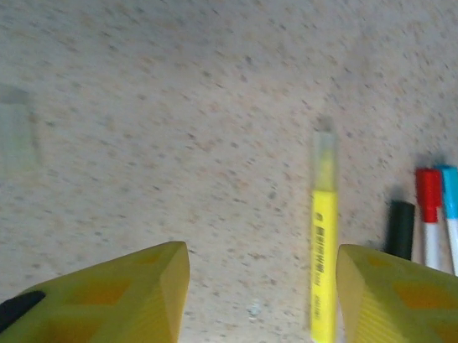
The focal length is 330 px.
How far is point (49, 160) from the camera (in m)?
0.18
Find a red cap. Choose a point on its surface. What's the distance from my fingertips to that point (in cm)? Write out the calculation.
Where the fingertips would meet: pixel (261, 261), depth ≈ 9.3 cm
Red cap: pixel (428, 177), depth ≈ 20.7 cm
Forward = object depth - fingertip depth = 20.7 - 9.3 = 11.4 cm
Right of the fingertips ≈ 10.8 cm
Down from the fingertips ≈ -1.1 cm
Total distance = sqrt(forward^2 + right^2 + down^2) = sqrt(11.4^2 + 10.8^2 + (-1.1)^2) = 15.7 cm
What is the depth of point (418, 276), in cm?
7.0
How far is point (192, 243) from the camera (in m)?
0.19
